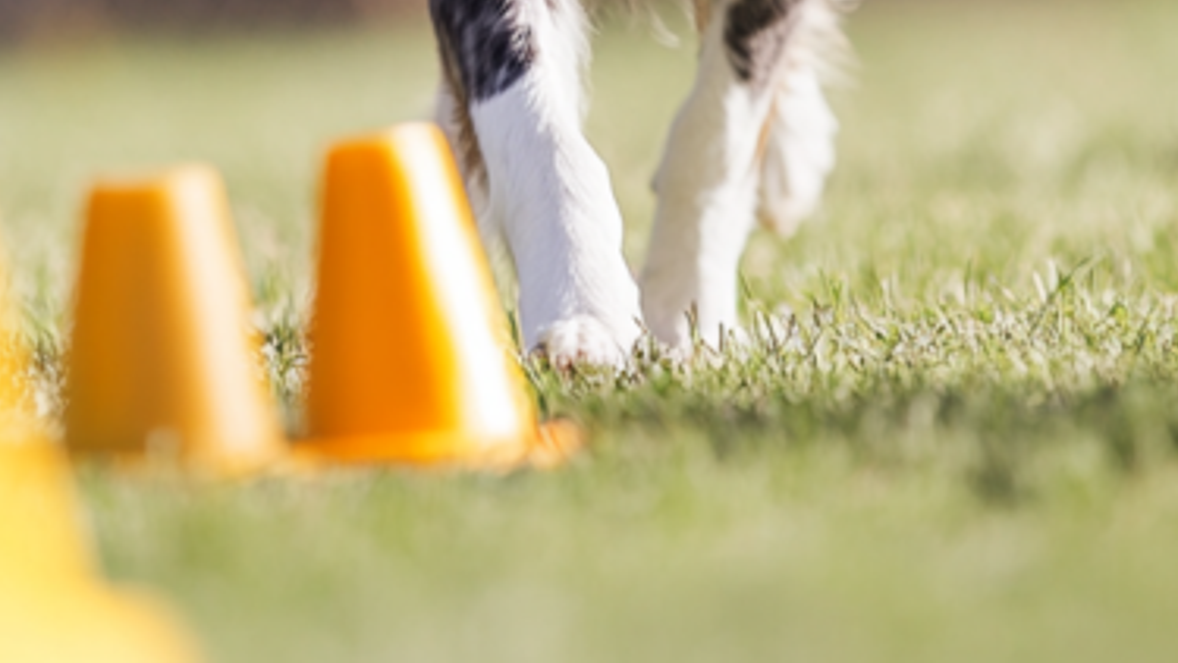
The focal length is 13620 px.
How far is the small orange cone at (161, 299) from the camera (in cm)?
651.5
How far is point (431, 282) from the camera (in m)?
6.529
